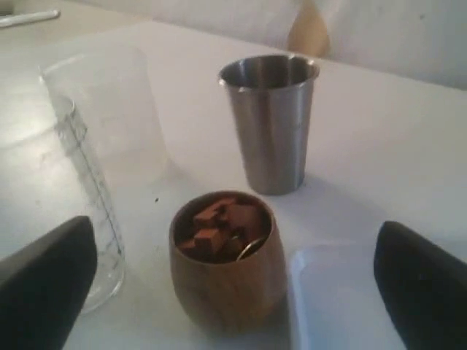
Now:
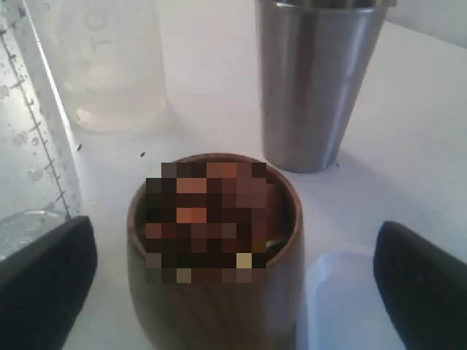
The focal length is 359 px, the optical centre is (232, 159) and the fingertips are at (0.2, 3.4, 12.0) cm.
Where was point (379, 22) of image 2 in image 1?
[311, 89]
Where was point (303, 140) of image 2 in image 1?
[276, 171]
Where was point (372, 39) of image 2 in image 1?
[309, 99]
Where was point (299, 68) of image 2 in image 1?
[263, 126]
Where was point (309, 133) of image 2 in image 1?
[279, 166]
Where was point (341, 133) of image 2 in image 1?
[303, 161]
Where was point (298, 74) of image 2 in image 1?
[263, 130]
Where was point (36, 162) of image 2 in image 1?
[100, 216]
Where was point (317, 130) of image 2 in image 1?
[284, 163]
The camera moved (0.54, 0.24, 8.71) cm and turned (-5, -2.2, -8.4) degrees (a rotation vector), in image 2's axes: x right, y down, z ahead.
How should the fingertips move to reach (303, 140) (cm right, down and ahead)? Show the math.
Match in image 1: (276, 171)
Lens distortion: small
Without the rotation = (276, 171) rotated by (5, 2.2, 8.4) degrees = (290, 147)
Parallax in x = 290 - 303 = -13 px
Pixels from centre = 290 - 232 = 58 px
Depth = (focal length · move right - pixels from centre · move ahead) / parallax = (359 · 0.54 - 58 · 8.71) / (-13) = (193.86 - 505.18) / (-13) = -311.32 / (-13) = 23.9 cm
Right of the camera = (x - centre x) · depth / focal length = (303 - 232) · 23.9 / 359 = 4.7 cm
Down from the camera = (y - centre y) · depth / focal length = (140 - 159) · 23.9 / 359 = -1.3 cm
Offset = (right, down, depth) - fingertips = (4.7, -1.3, 23.9) - (0.2, 3.4, 12.0) = (4.5, -4.7, 11.9) cm
If I closed now, would that point be between the fingertips? no
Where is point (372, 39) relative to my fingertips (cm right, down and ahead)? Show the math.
Match in image 1: (309, 99)
Lens distortion: small
Without the rotation = (309, 99) rotated by (5, 2.2, 8.4) degrees = (336, 79)
Parallax in y = 79 - 39 = 40 px
Pixels from centre = 79 - 159 = -80 px
Depth = (focal length · move down - pixels from centre · move ahead) / parallax = (359 · 0.24 - (-80) · 8.71) / 40 = (86.16 - (-696.8)) / 40 = 782.96 / 40 = 19.6 cm
Right of the camera = (x - centre x) · depth / focal length = (372 - 232) · 19.6 / 359 = 7.6 cm
Down from the camera = (y - centre y) · depth / focal length = (39 - 159) · 19.6 / 359 = -6.6 cm
Offset = (right, down, depth) - fingertips = (7.6, -6.6, 19.6) - (0.2, 3.4, 12.0) = (7.4, -10.0, 7.6) cm
If I closed now, would that point be between the fingertips? no
